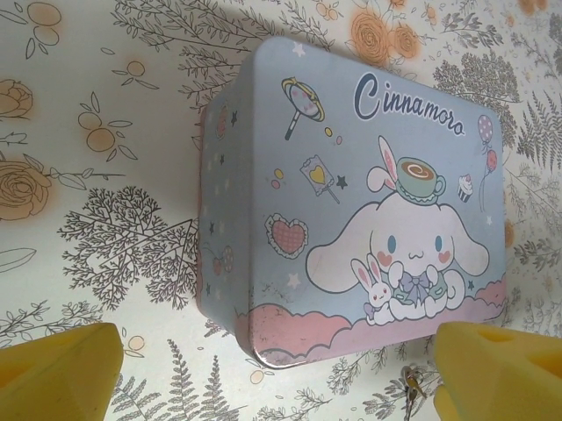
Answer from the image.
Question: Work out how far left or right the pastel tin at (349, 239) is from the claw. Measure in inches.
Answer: 1.0 inches right

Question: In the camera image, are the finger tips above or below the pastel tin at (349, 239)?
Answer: below

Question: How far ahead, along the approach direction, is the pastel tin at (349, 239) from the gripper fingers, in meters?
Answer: about 0.057 meters

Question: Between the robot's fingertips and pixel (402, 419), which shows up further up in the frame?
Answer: the robot's fingertips

